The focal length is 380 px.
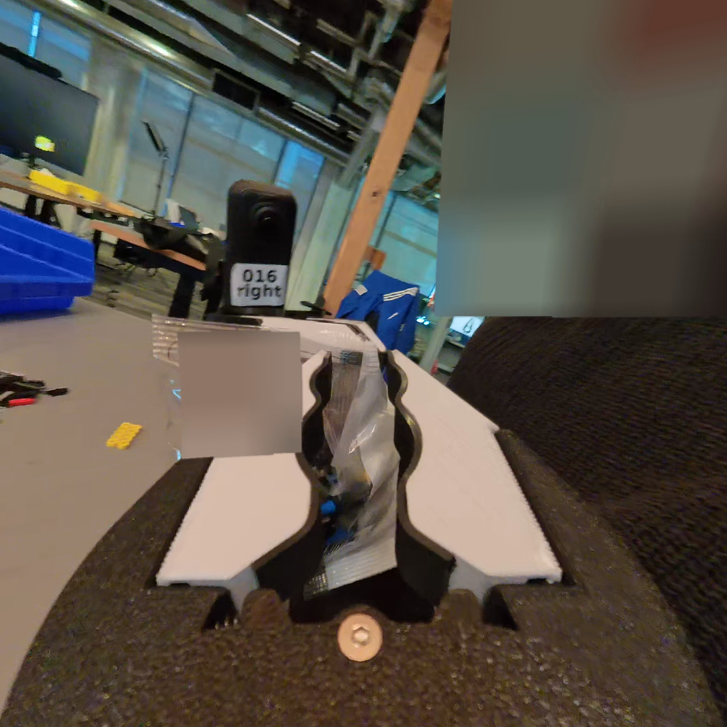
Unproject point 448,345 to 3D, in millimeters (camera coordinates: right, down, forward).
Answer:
(1095, -193, 4931)

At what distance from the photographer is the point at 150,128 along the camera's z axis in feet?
14.65

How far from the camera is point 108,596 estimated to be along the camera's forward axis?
5.7 cm

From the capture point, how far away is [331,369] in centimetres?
14.0

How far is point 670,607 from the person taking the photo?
12.3 centimetres

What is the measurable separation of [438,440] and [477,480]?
0.047 feet

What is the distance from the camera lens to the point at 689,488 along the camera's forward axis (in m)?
0.15

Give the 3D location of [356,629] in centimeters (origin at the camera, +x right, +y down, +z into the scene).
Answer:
(-0.1, 3.7, 5.0)

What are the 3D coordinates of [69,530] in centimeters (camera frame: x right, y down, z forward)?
(-16.7, 9.7, 21.0)

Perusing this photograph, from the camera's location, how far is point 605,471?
0.18 m

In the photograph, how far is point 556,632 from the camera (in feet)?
0.17

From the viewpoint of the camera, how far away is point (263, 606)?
0.06m

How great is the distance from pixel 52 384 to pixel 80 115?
6.42 m

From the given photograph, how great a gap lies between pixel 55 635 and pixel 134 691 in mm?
19

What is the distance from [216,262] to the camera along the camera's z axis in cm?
165.1

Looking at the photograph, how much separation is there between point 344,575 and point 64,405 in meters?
0.32

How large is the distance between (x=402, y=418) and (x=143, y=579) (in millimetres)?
65
